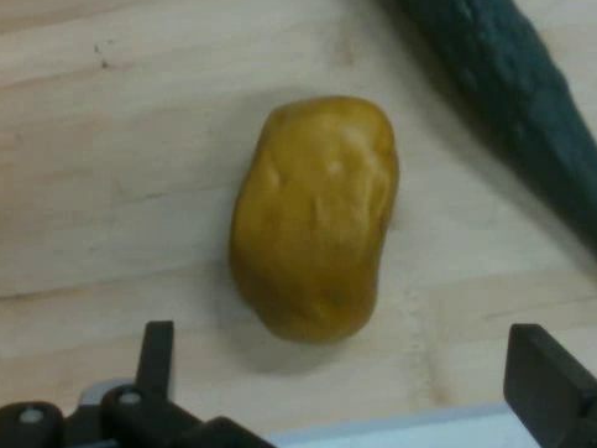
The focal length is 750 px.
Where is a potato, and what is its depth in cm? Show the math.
Location: (315, 215)
Edge pixels: (288, 340), (335, 96)
Size in the image = sqrt((335 - 288)^2 + (340 - 96)^2) = 248 px
True size ≈ 9.0 cm
Distance = focal length * true size / size in the image = 750 * 9.0 / 248 = 27.2 cm
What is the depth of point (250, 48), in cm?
32.1
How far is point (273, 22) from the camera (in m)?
0.322
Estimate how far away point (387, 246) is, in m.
0.300
